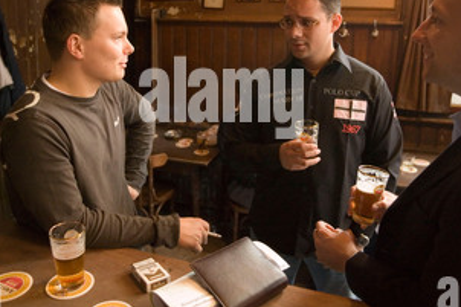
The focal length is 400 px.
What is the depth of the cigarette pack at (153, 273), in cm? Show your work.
Endpoints: (137, 282), (164, 267)
Actual size ≈ 9.0 cm
Size in pixels = sqrt((164 - 137)^2 + (282 - 267)^2) = 31 px
Distance = focal length * actual size / size in pixels = 400 * 9.0 / 31 = 116.1 cm
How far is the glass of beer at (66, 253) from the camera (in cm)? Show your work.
Endpoints: (66, 221), (66, 292)
Actual size ≈ 19.5 cm
Size in pixels = 292 - 221 = 71 px
Distance = focal length * actual size / size in pixels = 400 * 19.5 / 71 = 109.9 cm
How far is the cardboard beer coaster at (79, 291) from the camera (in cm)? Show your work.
Endpoints: (44, 290), (94, 282)
Actual size ≈ 14.1 cm
Size in pixels = sqrt((94 - 44)^2 + (290 - 282)^2) = 51 px
Distance = focal length * actual size / size in pixels = 400 * 14.1 / 51 = 110.6 cm
